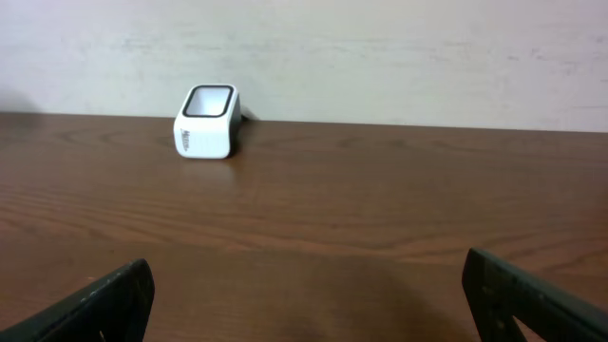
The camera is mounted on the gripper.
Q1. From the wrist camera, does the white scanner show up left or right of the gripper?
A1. Left.

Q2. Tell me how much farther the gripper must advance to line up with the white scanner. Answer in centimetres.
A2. 37.7 cm.

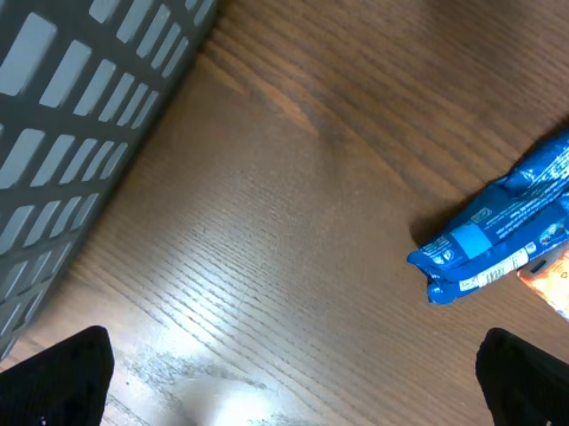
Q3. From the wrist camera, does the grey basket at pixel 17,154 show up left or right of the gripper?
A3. Left.

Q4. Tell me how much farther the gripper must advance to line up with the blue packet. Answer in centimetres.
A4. 16.2 cm.

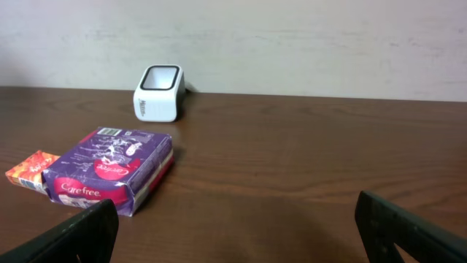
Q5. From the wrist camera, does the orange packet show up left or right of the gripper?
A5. Left.

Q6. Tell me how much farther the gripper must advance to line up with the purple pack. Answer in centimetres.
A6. 15.7 cm.

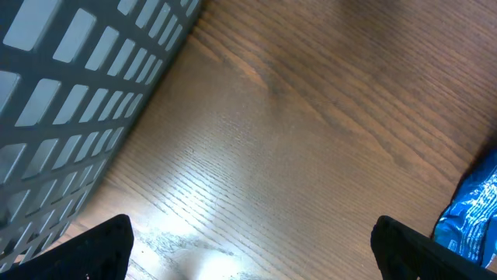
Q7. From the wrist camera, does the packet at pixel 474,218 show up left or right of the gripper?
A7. Right.

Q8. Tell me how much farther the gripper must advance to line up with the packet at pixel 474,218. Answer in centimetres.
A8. 13.7 cm.

